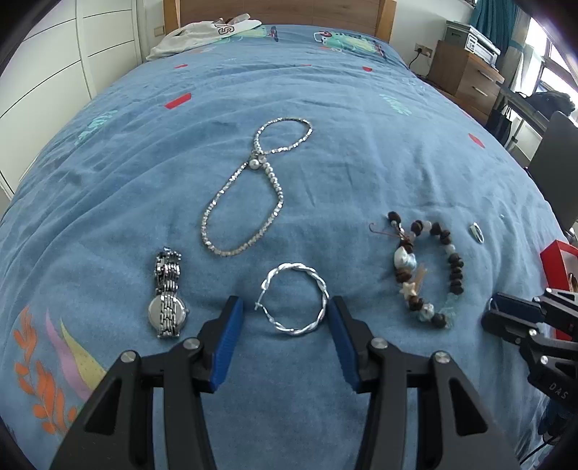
Q: Report the depth difference of the spot at pixel (303, 69) with respect to the spot at pixel (426, 114). (Unit: millimeters)
A: 50 millimetres
Q: What is the distance between the camera and the spot at pixel (265, 200) in millimeters?
A: 143 millimetres
Q: Given the spot at pixel (215, 151) and the spot at pixel (283, 114), return the one closer to the camera.
A: the spot at pixel (215, 151)
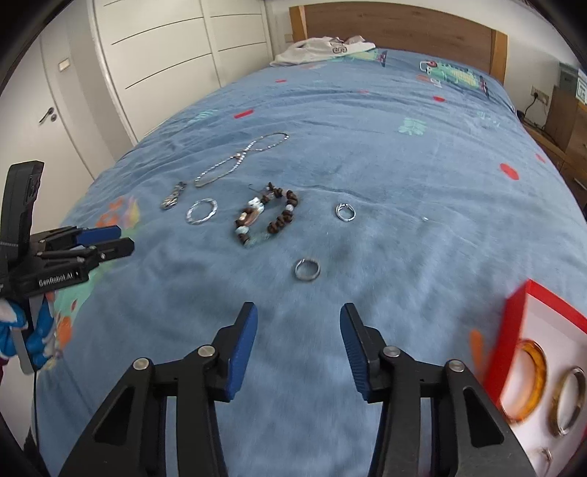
Q: Report the depth difference of the spot at pixel (132, 100) with respect to the spot at pixel (285, 285). (Unit: millimeters)
A: 535 millimetres
Q: What is the distance between the camera and the spot at pixel (249, 160) in millimeters?
A: 296 millimetres
Q: Given the spot at pixel (481, 204) and the spot at pixel (454, 139), return the one closer to the camera.
A: the spot at pixel (481, 204)
